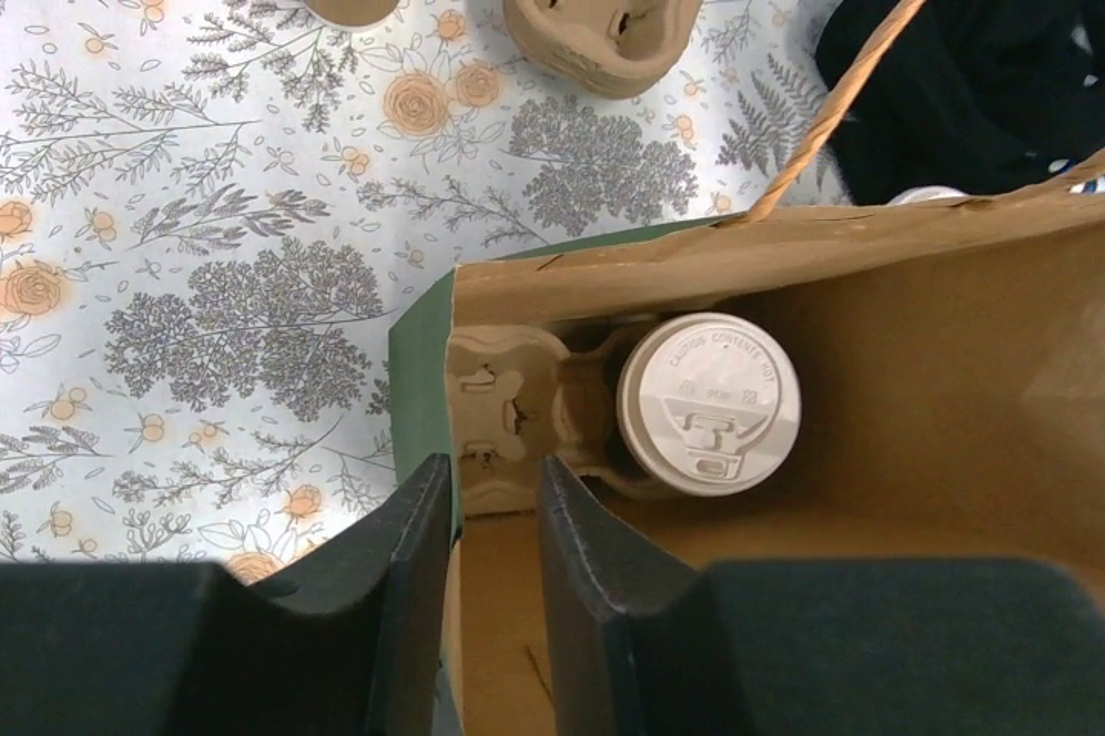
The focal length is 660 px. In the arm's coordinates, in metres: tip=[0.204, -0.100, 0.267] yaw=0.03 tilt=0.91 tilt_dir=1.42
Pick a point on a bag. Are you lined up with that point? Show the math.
Bag: pixel (956, 310)
Going straight down, the gripper lands at: (404, 413)
Gap right in the picture ≈ 0.206 m
Gap up in the picture ≈ 0.048 m
Picture right, in the arm's axes = (cos(yaw), sin(yaw)) = (cos(0.03), sin(0.03)) = (1.000, 0.030)
Picture up, in the arm's axes = (-sin(yaw), cos(yaw)) = (-0.030, 1.000)
Move = gap right · picture right + gap up · picture up = 0.206 · (1.000, 0.030) + 0.048 · (-0.030, 1.000) = (0.205, 0.054) m
Goal = tip + move = (0.204, -0.100) + (0.205, 0.054) = (0.409, -0.046) m
Length of the move = √(0.205² + 0.054²) = 0.212 m
Lined up (within 0.02 m)? 0.212 ≥ 0.02, so no
